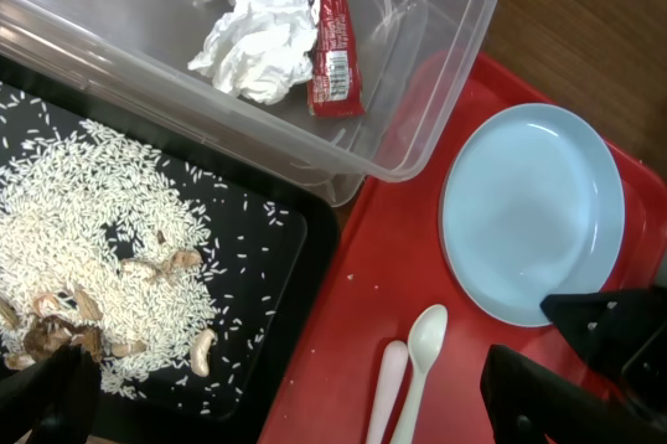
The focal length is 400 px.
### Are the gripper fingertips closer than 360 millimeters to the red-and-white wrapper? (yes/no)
Yes

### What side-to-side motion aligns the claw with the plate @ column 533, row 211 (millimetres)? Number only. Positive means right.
+216

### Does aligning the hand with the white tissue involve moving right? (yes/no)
No

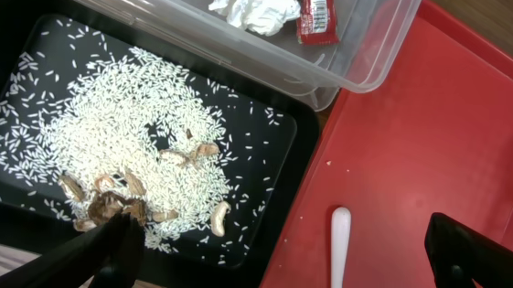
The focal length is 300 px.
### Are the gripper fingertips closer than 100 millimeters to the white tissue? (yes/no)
No

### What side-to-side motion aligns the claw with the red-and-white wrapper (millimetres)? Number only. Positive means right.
+31

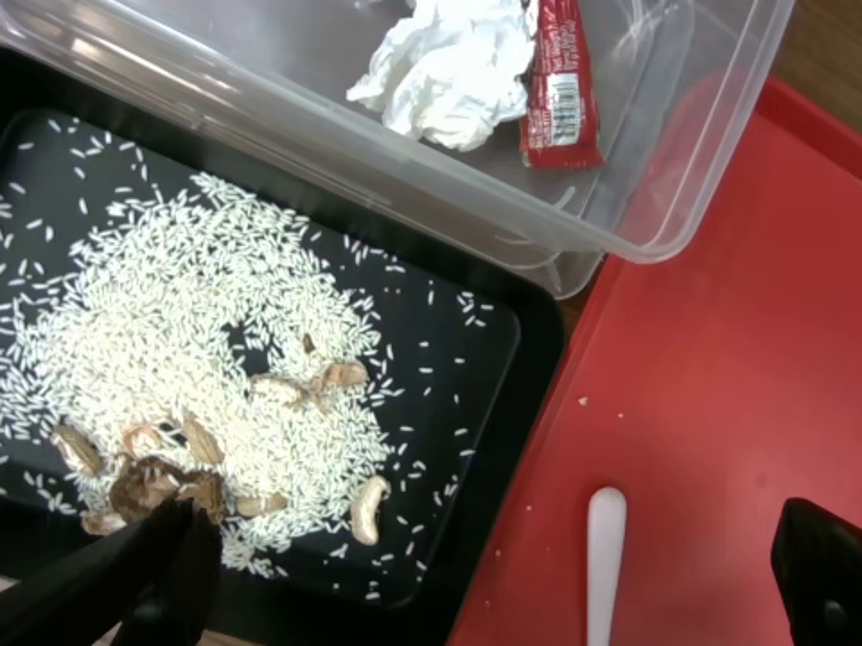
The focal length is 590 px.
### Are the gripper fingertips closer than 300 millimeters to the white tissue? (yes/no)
Yes

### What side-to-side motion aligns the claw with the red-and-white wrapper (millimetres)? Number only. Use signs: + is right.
+31

